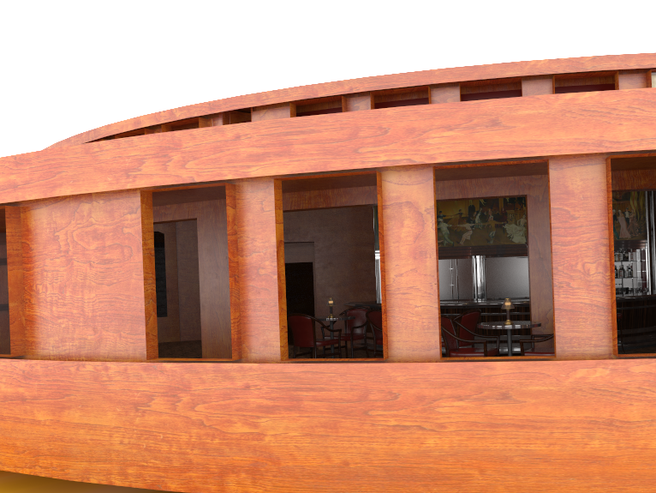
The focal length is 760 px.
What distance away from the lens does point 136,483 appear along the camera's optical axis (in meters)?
6.42

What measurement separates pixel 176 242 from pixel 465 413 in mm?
11639

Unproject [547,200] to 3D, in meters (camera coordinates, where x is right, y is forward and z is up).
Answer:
(2.32, 7.98, 0.49)

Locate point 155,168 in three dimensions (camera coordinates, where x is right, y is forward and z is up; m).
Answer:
(-1.43, 6.37, 0.64)

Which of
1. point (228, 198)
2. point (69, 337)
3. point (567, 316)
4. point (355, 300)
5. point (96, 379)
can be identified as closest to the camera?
point (567, 316)

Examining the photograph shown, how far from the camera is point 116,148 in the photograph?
6.56 m

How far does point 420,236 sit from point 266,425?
6.26 feet

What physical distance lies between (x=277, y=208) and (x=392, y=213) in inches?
36.3

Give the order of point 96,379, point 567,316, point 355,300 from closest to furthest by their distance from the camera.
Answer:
point 567,316
point 96,379
point 355,300

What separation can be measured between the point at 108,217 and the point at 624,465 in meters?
4.73

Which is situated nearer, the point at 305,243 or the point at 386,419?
the point at 386,419

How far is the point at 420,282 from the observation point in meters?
5.80

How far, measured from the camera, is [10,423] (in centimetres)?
720

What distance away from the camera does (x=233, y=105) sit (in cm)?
938

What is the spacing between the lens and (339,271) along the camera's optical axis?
56.6 feet

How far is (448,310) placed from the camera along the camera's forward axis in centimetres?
1491

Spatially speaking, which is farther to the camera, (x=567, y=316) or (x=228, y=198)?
(x=228, y=198)

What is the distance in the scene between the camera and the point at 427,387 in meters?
5.55

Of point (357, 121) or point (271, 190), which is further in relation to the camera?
point (271, 190)

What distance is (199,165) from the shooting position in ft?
20.4

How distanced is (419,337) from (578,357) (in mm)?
1186

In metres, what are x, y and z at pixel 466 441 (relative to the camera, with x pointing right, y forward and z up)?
(1.01, 5.47, -1.43)

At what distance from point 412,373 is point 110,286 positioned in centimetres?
293
